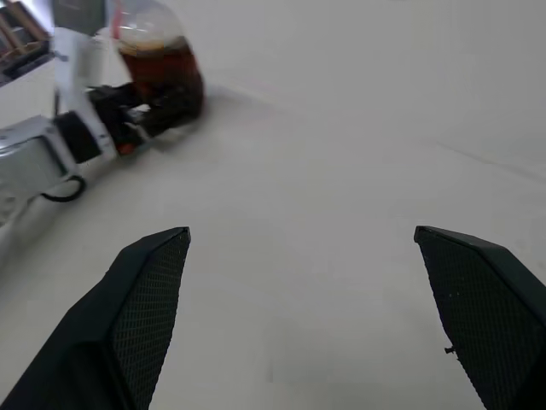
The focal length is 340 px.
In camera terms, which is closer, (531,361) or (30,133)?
(531,361)

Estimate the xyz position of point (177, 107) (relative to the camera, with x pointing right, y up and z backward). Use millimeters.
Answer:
(-99, 105, -371)

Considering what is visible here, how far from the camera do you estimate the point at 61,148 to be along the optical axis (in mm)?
318

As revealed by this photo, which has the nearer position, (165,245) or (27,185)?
(165,245)

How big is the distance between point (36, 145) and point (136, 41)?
13.7 cm

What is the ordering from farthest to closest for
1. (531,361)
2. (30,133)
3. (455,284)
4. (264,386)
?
(30,133), (264,386), (455,284), (531,361)

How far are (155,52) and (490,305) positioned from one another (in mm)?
359

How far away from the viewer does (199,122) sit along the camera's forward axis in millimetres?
394

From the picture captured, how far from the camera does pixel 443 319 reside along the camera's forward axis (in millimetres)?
88

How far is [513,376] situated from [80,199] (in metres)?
0.381

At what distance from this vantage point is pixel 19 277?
303mm

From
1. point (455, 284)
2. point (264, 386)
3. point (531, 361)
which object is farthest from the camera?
point (264, 386)

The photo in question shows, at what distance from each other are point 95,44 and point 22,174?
0.145 m

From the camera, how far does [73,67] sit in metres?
0.322

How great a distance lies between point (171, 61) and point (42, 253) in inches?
9.00

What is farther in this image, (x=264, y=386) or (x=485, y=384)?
(x=264, y=386)

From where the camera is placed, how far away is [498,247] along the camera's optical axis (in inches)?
3.00

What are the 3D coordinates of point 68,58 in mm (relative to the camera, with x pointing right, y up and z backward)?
(-190, 138, -320)

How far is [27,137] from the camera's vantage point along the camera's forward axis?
0.301 meters

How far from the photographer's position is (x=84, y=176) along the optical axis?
14.81 inches

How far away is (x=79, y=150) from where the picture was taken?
13.10 inches

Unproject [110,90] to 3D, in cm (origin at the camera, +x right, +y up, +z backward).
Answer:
(-16.2, 11.6, -34.6)
